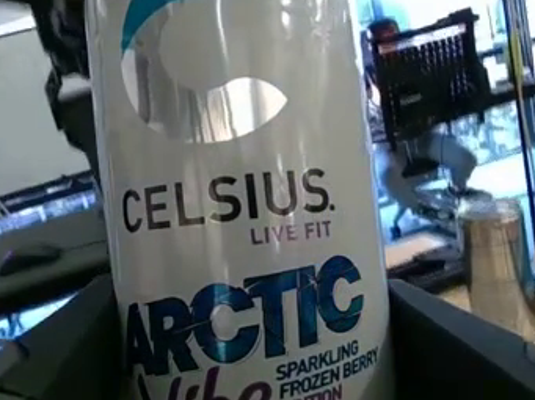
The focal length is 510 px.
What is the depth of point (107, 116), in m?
0.087
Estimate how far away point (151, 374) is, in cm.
6.6
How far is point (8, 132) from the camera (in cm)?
306.5
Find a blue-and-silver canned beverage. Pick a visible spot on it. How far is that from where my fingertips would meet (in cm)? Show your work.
Where the fingertips would meet: at (266, 296), depth: about 10.9 cm
Blue-and-silver canned beverage: at (240, 196), depth: about 8.0 cm
Ahead = object depth - fingertip depth = 8.0 - 10.9 = -2.9 cm
Right of the fingertips: about -0.7 cm
Down from the fingertips: about -2.1 cm
Distance = sqrt(ahead^2 + right^2 + down^2) = sqrt((-2.9)^2 + (-0.7)^2 + (-2.1)^2) = 3.6 cm
